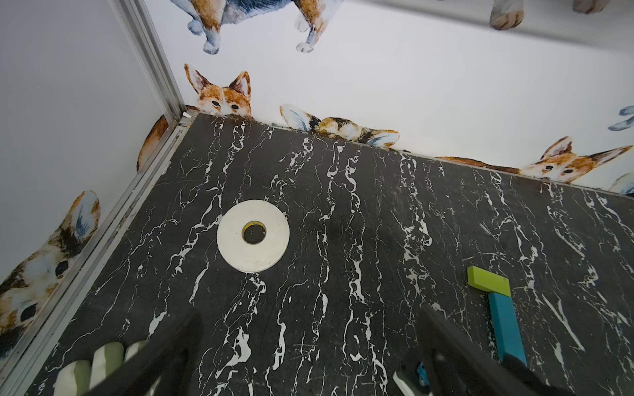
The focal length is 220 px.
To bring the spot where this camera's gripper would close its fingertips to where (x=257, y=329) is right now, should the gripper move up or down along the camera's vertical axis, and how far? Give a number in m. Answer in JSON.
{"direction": "down", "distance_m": 0.131}

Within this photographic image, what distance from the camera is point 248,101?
52.4 centimetres

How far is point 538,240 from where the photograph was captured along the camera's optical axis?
0.437 metres

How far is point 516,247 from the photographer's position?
423mm

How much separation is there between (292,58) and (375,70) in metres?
0.163

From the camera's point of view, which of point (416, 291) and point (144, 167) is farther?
point (144, 167)

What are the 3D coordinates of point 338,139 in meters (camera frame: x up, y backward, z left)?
(0.127, -0.551, -0.071)

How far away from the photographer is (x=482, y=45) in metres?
0.367

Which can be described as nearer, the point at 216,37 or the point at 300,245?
the point at 300,245

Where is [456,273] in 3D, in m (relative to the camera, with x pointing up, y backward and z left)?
(-0.130, -0.386, -0.256)

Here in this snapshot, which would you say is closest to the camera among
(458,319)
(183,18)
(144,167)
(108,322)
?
(108,322)

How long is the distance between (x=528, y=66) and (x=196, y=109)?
2.251ft

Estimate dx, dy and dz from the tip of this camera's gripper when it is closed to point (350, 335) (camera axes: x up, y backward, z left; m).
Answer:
(-0.143, -0.227, -0.059)

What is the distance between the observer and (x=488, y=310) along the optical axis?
359 mm

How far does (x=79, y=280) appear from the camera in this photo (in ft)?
1.099

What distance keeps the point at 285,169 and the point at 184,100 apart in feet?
1.035

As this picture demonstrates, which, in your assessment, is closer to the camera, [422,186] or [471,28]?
[471,28]

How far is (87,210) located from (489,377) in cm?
54.0

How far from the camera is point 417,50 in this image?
38.9cm

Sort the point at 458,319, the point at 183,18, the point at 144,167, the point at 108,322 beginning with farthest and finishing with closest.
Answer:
the point at 144,167 → the point at 183,18 → the point at 458,319 → the point at 108,322

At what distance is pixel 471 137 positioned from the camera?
498mm

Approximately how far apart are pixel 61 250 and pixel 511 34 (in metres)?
0.786

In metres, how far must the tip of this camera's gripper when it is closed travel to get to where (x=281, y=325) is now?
0.262

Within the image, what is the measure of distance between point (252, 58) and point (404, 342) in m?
0.539

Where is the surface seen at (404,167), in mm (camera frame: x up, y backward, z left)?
(55, -505, -216)

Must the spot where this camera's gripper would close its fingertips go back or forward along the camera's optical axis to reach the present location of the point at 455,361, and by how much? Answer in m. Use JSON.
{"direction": "back", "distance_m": 0.021}

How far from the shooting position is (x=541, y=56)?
36.6 centimetres
